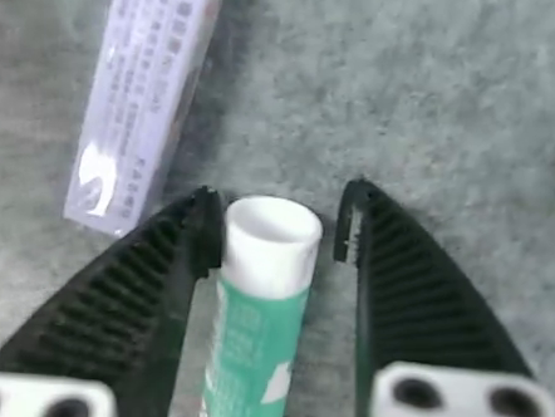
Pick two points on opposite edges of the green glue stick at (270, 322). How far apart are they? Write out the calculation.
Physical size: about 1.7 cm
Edges: (216, 315), (301, 326)
Size in the image = sqrt((301 - 216)^2 + (326 - 315)^2) = 86 px
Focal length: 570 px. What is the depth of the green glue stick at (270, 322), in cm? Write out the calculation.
Distance = focal length * physical size / size in the image = 570 * 1.7 / 86 = 11.3 cm
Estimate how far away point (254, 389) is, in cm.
11.7
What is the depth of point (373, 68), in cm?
10.7
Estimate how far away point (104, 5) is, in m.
0.11
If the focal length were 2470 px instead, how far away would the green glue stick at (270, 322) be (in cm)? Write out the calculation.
Distance = focal length * physical size / size in the image = 2470 * 1.7 / 86 = 48.8 cm
